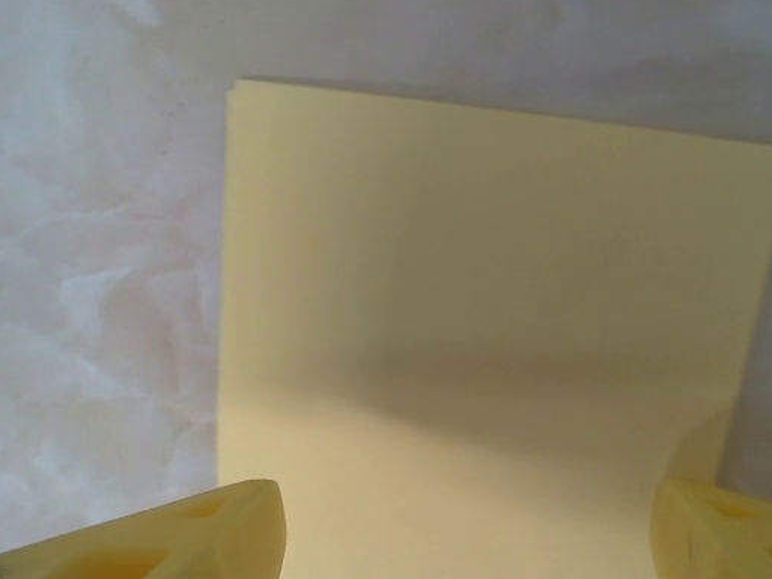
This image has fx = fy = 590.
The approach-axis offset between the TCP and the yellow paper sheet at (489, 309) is 2 cm.
